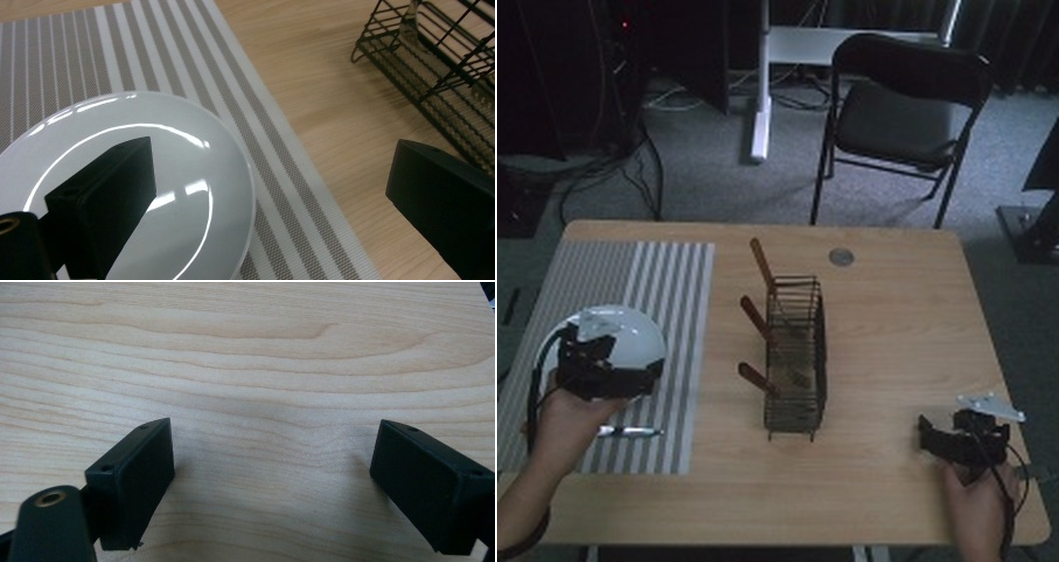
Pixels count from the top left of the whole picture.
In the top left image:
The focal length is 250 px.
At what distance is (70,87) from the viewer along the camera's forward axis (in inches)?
10.01

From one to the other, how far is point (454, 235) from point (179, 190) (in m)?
0.177

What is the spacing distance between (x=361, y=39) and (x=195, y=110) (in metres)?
0.198

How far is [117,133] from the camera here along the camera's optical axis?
0.225m

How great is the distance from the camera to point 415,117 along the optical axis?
0.868ft

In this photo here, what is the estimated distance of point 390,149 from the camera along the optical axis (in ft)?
0.794

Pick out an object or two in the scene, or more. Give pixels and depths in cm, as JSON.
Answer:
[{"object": "white plate", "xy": [192, 157], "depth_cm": 21.7}]

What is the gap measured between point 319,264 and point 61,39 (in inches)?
13.92

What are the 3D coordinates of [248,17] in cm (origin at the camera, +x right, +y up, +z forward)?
(0.1, 16.2, 33.2)

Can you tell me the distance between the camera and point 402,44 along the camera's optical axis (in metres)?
0.306

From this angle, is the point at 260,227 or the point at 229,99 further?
the point at 229,99

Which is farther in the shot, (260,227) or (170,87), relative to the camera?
(170,87)

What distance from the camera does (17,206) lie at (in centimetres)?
18.6

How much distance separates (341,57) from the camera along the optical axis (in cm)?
30.4

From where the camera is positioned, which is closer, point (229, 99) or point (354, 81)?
point (229, 99)

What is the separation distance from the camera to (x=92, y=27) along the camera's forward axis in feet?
0.990

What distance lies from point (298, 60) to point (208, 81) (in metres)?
0.109

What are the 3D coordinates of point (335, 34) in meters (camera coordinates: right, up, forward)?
(0.114, 0.137, 0.326)
